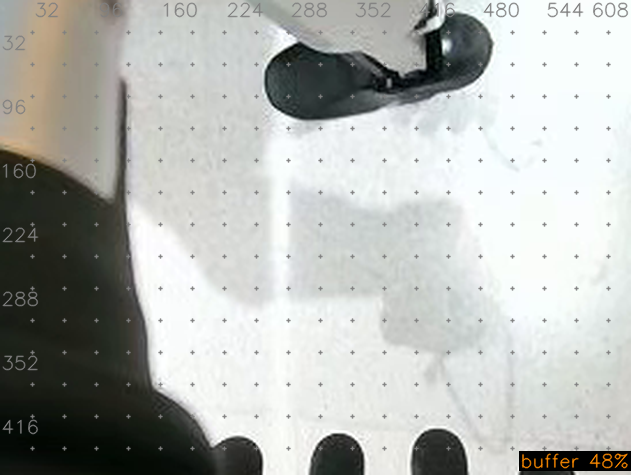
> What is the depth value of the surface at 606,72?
That's 57.1 cm.
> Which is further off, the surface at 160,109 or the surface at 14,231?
Looks like the surface at 160,109.
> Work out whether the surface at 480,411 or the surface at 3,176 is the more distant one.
The surface at 480,411 is further.
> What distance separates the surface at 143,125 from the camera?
I'd say 66.1 cm.
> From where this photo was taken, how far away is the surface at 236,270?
It's about 66.0 cm away.
